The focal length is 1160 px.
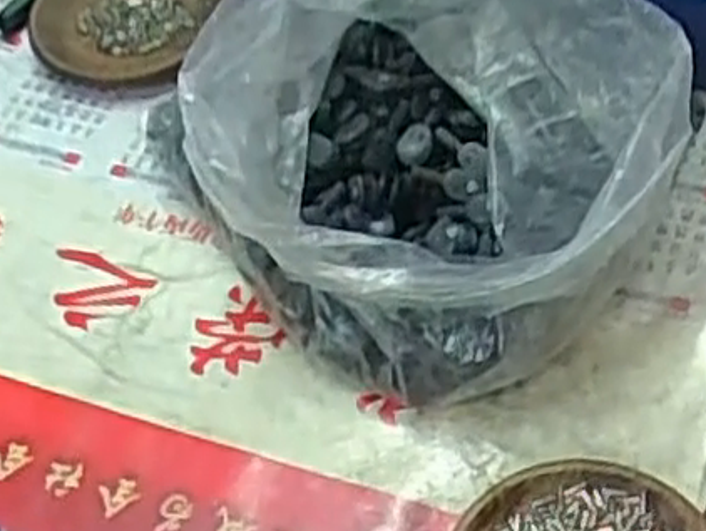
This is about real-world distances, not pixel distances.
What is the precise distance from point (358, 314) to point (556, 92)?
135 mm

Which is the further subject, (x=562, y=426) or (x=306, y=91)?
(x=306, y=91)

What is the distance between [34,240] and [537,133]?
0.844 feet

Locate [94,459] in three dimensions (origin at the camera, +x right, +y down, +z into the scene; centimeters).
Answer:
(-11.2, 8.5, 51.1)

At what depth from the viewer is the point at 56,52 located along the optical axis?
0.654m

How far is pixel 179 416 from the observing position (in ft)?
1.706

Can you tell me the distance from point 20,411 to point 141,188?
0.135m

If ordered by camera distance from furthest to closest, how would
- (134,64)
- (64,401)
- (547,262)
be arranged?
(134,64)
(64,401)
(547,262)

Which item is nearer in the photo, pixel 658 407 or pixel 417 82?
pixel 658 407

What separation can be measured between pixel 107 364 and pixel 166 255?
0.065 metres

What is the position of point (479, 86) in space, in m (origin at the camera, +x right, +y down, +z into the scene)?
(0.059, -0.083, 0.541)

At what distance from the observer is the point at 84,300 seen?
567mm

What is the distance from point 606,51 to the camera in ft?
1.713

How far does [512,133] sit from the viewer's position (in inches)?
20.16

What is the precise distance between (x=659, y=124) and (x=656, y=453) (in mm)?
141

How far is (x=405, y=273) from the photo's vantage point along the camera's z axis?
0.480 metres

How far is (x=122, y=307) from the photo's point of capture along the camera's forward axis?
0.560 meters

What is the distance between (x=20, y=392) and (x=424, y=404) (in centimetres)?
18.5

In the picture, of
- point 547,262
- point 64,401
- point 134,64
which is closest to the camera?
point 547,262

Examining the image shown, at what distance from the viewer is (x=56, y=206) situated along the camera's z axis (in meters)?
0.600

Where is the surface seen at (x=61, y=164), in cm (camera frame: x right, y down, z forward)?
(-15.4, -5.3, 62.5)

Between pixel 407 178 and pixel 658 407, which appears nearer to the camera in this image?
pixel 658 407

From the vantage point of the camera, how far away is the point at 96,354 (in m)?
0.547
